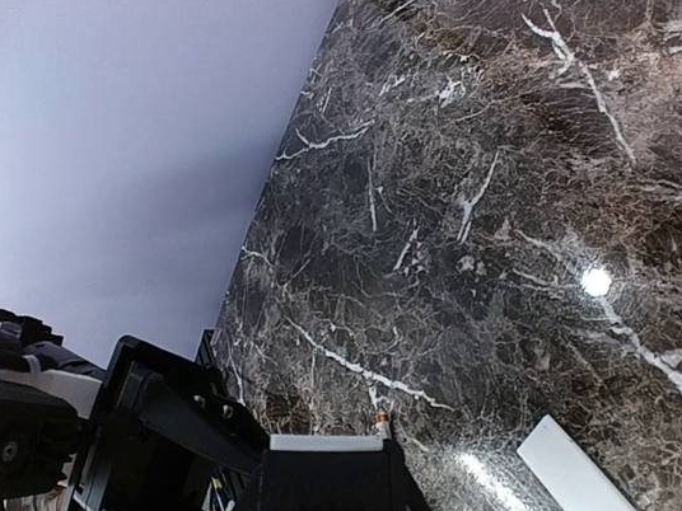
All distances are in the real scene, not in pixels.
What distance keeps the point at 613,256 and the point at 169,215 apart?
670 mm

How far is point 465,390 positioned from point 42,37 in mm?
753

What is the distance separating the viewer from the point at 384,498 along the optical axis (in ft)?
0.20

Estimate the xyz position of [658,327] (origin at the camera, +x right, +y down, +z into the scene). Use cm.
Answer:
(15.1, 3.3, 16.8)

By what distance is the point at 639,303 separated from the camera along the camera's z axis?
180 millimetres

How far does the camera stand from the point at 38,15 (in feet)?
1.67

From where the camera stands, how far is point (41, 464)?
11.0cm

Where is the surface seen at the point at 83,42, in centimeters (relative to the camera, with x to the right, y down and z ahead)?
(-41.0, -34.4, 55.7)

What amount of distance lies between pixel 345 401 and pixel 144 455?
233 mm

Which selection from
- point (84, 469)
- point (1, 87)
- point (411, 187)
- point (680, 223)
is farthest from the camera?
point (1, 87)

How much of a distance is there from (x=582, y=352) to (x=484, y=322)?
74 millimetres

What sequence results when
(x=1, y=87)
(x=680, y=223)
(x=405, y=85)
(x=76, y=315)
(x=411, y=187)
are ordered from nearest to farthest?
1. (x=680, y=223)
2. (x=411, y=187)
3. (x=405, y=85)
4. (x=1, y=87)
5. (x=76, y=315)

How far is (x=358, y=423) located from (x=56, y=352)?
238 millimetres

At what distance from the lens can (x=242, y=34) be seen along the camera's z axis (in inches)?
26.08

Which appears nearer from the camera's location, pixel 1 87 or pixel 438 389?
pixel 438 389

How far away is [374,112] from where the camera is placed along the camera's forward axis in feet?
1.50

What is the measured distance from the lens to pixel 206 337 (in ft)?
2.58

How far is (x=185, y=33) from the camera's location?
62.4 cm

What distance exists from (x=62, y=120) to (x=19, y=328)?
1.653 feet

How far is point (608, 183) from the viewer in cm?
21.0

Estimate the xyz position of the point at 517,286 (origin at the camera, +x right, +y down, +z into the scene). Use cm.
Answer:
(10.7, 1.9, 25.0)

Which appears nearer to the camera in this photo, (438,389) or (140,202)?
(438,389)

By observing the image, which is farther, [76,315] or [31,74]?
[76,315]
